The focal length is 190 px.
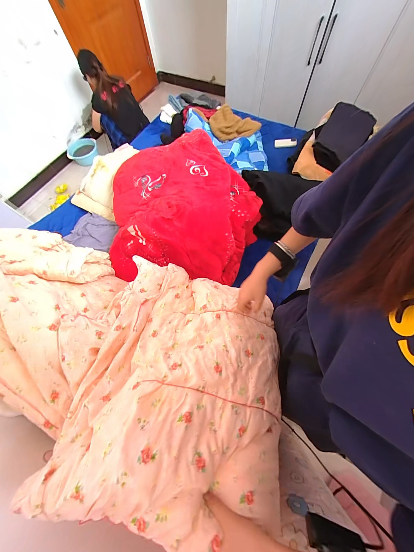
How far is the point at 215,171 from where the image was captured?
2.910ft

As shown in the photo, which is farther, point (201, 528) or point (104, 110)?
point (104, 110)

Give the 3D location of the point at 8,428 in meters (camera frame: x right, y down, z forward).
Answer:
(-0.478, 0.367, 0.467)

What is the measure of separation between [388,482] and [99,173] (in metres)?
1.684

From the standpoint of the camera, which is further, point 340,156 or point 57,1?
point 57,1

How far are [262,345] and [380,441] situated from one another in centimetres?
27.2

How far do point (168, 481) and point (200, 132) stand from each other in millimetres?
1278

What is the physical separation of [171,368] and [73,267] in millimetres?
495

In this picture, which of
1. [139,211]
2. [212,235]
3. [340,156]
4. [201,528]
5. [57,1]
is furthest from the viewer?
[57,1]

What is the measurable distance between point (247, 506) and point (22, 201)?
116.08 inches

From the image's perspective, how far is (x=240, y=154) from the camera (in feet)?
4.219

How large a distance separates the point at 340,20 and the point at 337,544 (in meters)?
2.535

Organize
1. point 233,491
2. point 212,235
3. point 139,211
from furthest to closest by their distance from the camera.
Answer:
1. point 139,211
2. point 212,235
3. point 233,491

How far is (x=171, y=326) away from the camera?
0.510 metres

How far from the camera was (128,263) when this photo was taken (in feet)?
3.107

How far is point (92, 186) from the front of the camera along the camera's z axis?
1.298 meters

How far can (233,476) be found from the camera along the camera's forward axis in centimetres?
32.0

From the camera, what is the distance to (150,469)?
0.271 metres

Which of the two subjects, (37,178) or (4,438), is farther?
(37,178)

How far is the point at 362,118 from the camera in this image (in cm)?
112.5

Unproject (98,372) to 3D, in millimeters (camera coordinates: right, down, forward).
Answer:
(-240, 215, 431)

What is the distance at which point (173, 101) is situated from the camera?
159.2 cm

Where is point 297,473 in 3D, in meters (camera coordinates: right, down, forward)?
(0.245, 0.536, 0.525)
